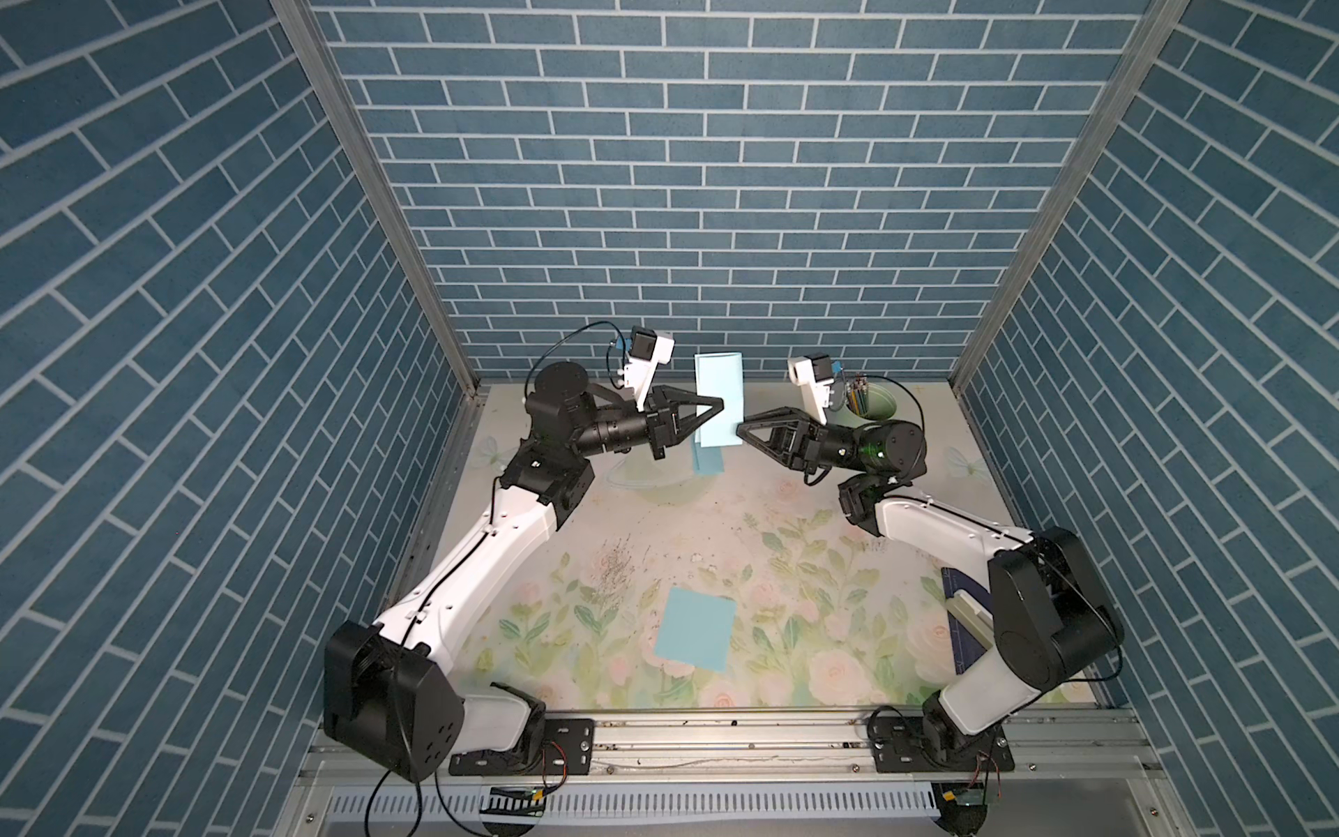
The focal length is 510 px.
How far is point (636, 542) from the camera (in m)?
0.970
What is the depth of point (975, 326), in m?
1.158
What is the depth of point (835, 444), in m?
0.662
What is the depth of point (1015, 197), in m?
0.927
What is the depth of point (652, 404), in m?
0.587
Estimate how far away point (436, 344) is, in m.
1.131
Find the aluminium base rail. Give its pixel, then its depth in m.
(1123, 745), 0.764 m
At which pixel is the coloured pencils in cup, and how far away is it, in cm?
(855, 390), 98.1 cm
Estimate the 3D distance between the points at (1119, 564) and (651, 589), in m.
0.756
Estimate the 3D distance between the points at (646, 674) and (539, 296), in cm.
76.2
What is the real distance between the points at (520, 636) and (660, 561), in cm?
26.5
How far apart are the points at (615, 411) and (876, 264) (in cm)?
69.5
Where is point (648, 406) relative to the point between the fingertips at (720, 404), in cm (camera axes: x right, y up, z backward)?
-8.5, -0.5, 6.3
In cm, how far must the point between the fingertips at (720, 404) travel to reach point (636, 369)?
12.0
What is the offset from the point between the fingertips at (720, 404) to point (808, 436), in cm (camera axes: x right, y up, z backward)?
11.3, -4.1, -1.4
